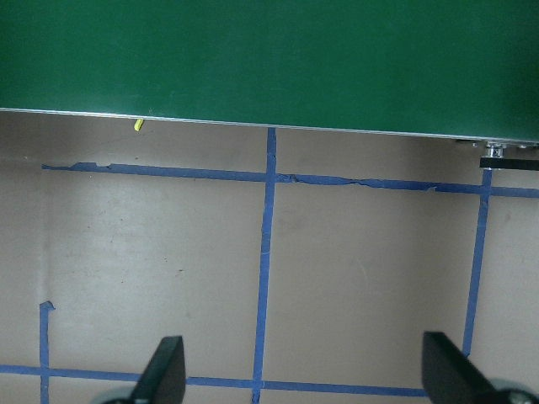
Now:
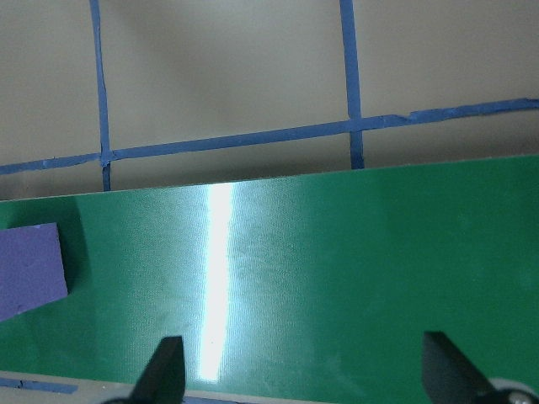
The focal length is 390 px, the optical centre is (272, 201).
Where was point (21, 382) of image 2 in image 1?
out of view
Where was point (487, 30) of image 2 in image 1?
out of view
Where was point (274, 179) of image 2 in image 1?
out of view
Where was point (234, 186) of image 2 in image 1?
out of view
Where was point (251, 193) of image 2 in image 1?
out of view
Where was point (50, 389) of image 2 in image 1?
out of view
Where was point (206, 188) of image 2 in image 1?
out of view
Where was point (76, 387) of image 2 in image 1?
out of view
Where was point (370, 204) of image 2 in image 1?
out of view
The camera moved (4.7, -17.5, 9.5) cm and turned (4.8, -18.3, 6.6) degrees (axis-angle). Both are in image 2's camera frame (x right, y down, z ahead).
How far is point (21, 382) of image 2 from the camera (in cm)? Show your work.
In image 1: out of view, so can't triangulate
Depth by eye ≈ 43.1 cm
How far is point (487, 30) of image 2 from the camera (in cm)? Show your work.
In image 1: out of view, so can't triangulate
Depth by eye ≈ 28.3 cm
